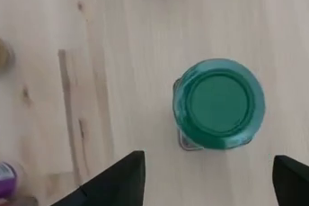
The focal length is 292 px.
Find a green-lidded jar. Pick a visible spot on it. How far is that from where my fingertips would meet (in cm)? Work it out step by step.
Where the fingertips would meet: at (211, 167), depth ≈ 10.9 cm
Green-lidded jar: at (218, 104), depth ≈ 14.0 cm
Forward = object depth − fingertip depth = 14.0 − 10.9 = 3.1 cm
Right of the fingertips ≈ 0.7 cm
Down from the fingertips ≈ -2.5 cm
Distance = √(forward² + right² + down²) = √(3.1² + 0.7² + (-2.5)²) = 4.0 cm
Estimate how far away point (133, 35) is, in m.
0.25
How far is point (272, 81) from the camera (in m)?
0.25
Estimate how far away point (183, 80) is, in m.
0.14
